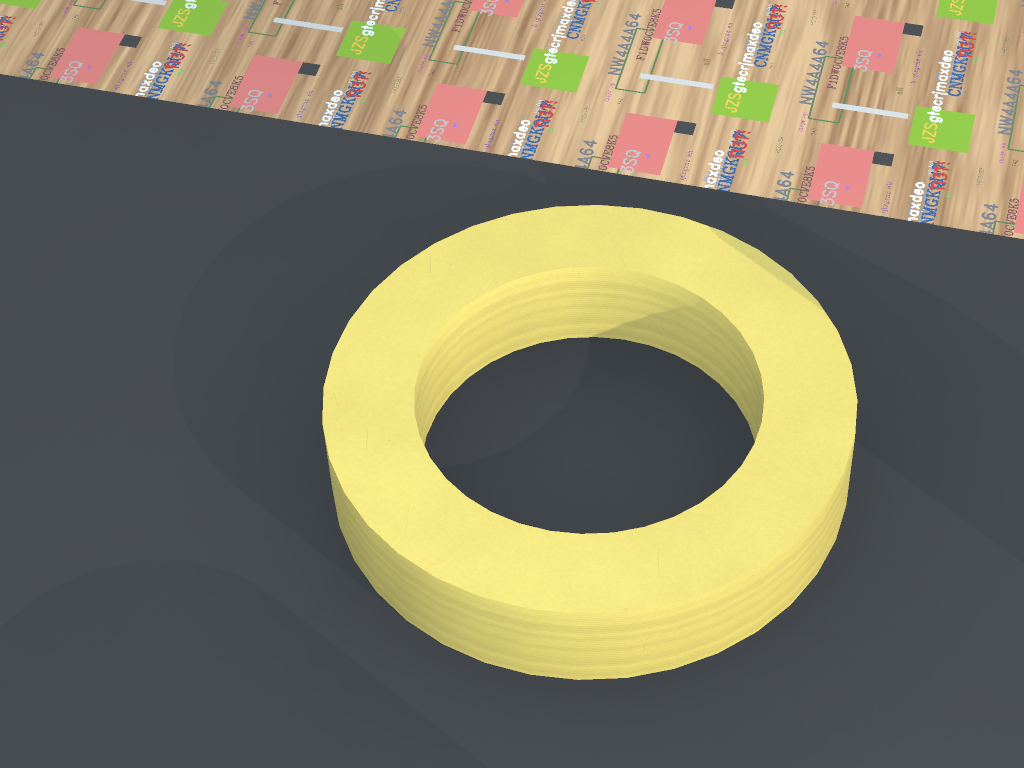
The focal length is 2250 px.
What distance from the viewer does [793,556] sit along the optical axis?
0.47 meters

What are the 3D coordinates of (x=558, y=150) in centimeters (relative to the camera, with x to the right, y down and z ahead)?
(3.5, -17.7, 170.8)

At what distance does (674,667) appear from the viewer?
0.47 metres

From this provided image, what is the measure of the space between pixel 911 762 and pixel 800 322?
0.336 feet

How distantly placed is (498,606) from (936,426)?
119mm

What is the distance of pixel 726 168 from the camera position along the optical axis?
168.9cm

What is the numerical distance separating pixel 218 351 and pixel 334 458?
6.6cm

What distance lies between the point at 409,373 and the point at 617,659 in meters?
0.08

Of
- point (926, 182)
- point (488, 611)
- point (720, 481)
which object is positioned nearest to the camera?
point (488, 611)

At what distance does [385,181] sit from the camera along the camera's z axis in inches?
22.37

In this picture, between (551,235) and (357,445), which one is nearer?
(357,445)

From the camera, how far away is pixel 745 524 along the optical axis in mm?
464

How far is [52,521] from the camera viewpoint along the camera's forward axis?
50.1 centimetres

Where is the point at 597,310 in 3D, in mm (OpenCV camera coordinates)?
(20, -17, 524)

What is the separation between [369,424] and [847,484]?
0.342 feet

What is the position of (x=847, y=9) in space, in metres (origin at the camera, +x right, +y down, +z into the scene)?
(0.269, -0.300, 1.803)

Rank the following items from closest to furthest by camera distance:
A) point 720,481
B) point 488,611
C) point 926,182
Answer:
point 488,611 < point 720,481 < point 926,182

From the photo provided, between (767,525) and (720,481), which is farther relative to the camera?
(720,481)

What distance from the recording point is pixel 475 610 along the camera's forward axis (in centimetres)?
45.9

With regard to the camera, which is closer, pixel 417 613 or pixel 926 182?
pixel 417 613

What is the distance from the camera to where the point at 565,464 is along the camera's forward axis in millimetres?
507

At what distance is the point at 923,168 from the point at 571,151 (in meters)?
0.26

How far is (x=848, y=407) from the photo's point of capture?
0.48 metres
